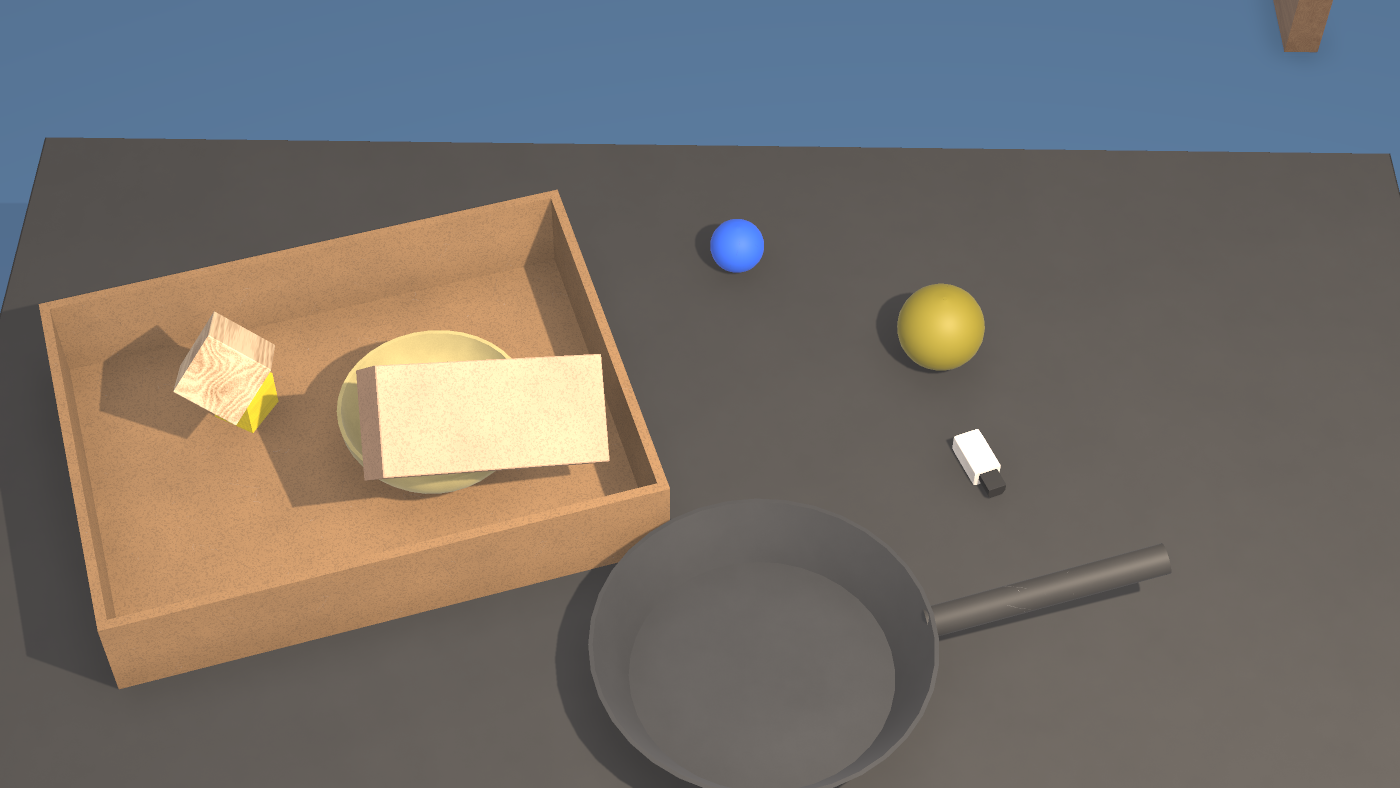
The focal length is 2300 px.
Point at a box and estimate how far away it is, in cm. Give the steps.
Position in the image: (481, 415)
Opposite edges: (360, 423), (604, 405)
Apparent size = √((604 − 360)² + (423 − 405)²) = 245 px
True size ≈ 17.6 cm
Distance from the camera = focal length × true size ÷ apparent size = 2300 × 17.6 ÷ 245 = 165.2 cm
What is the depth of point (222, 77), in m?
3.22
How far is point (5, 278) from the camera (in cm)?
298.6
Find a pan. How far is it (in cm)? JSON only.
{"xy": [788, 642], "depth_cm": 162.2}
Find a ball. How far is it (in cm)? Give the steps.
Position in the image: (737, 245)
Opposite edges: (718, 264), (755, 227)
Apparent size = √((755 − 718)² + (264 − 227)²) = 52 px
True size ≈ 4.2 cm
Distance from the camera = focal length × true size ÷ apparent size = 2300 × 4.2 ÷ 52 = 185.8 cm
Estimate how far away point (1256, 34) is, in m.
3.29
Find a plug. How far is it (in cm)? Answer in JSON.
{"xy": [979, 462], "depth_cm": 170.7}
